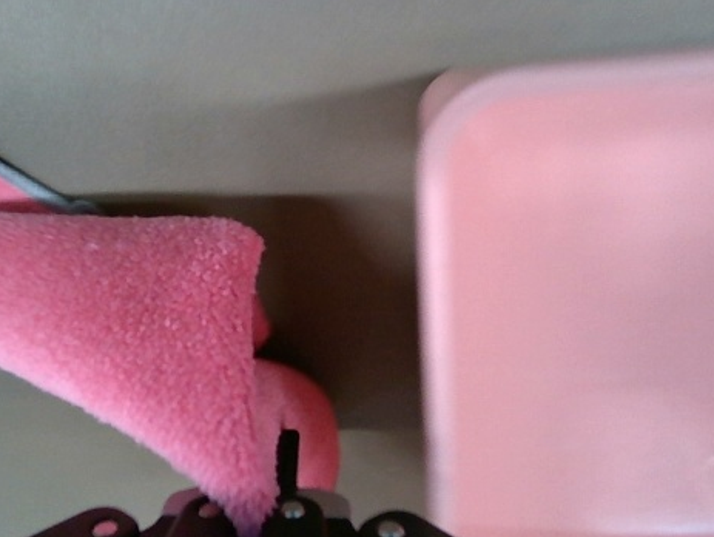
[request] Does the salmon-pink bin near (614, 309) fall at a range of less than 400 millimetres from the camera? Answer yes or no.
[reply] yes
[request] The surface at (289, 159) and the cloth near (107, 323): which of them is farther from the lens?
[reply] the surface at (289, 159)
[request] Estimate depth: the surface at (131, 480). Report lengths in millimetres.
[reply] about 258 millimetres
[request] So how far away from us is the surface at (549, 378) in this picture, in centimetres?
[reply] about 23.2 centimetres
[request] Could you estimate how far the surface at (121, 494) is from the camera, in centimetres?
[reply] about 26.1 centimetres
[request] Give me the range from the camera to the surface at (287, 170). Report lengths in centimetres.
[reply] about 20.2 centimetres
